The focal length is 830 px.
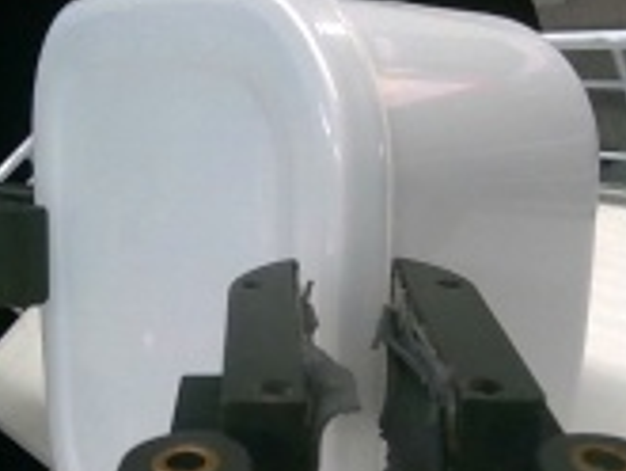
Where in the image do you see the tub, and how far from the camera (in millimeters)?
(195, 210), 160 millimeters

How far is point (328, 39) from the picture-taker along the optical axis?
0.12 m

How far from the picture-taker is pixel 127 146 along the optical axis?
6.74 inches

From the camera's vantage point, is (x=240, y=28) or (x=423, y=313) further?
(x=240, y=28)

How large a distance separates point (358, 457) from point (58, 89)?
0.12m

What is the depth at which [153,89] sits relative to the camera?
0.536ft

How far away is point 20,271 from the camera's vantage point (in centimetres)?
18.9

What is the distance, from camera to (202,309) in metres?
0.16

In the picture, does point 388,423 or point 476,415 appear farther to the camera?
point 388,423

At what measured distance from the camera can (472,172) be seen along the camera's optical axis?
150mm

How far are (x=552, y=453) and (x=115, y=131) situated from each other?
12.5 centimetres

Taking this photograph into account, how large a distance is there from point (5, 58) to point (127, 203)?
104.8cm

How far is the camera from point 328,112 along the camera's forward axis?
114mm

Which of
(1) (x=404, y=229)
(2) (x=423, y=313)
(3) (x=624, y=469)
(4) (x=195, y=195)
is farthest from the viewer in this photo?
(4) (x=195, y=195)

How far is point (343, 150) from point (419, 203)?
26 millimetres

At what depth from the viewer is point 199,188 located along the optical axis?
0.16 meters

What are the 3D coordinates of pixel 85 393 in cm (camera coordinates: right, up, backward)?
(-5.4, -3.7, -19.0)

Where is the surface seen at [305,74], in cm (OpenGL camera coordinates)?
(-0.1, 2.3, -12.0)
